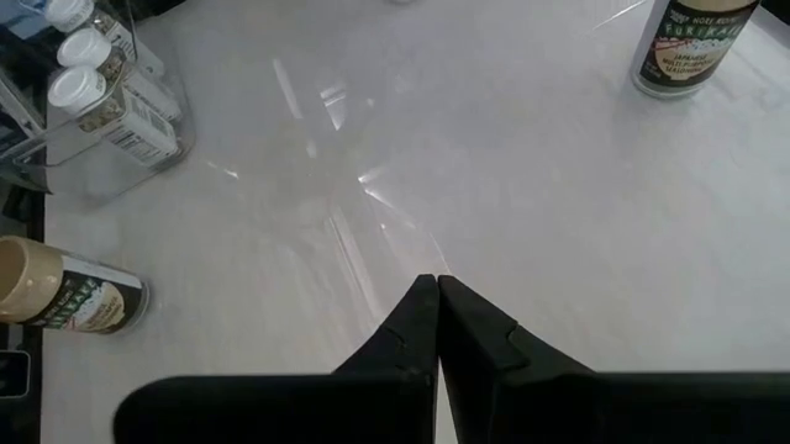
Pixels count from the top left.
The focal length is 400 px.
Without moving the white-topped jar at (87, 49), would the gripper need to be moved left to get in line with it? Yes.
Quick check: is the hand left or right of the tan-topped spice jar at (64, 294) in the frame? Right.
Within the camera frame, is the tan-topped spice jar at (64, 294) situated up or down from the white-topped jar at (87, 49)? Down.
